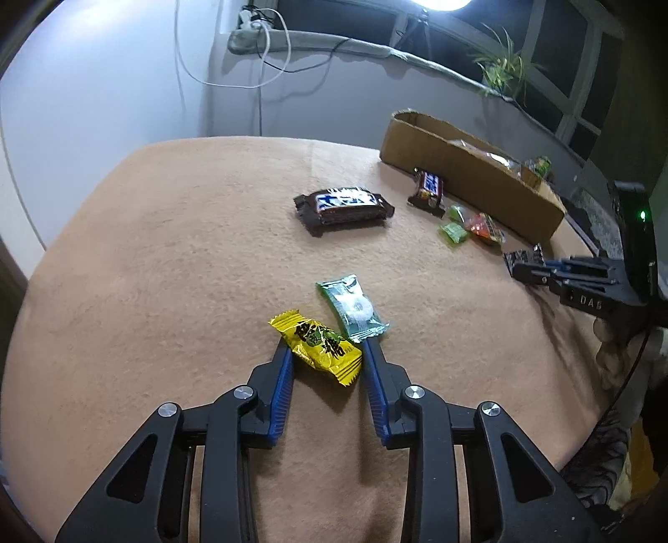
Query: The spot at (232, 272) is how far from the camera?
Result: The spot at (232, 272) sits about 14.7 centimeters away.
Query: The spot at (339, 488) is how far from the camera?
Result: The spot at (339, 488) sits about 8.1 centimeters away.
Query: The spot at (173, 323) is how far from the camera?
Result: The spot at (173, 323) sits about 11.7 centimeters away.
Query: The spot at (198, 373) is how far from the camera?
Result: The spot at (198, 373) sits about 10.4 centimeters away.
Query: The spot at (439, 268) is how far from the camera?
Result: The spot at (439, 268) sits about 18.5 centimeters away.
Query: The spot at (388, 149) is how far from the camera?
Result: The spot at (388, 149) sits about 28.5 centimeters away.
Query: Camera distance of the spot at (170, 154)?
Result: Approximately 24.2 centimeters.
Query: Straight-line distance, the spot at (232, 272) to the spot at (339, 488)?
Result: Straight line: 12.9 centimeters.
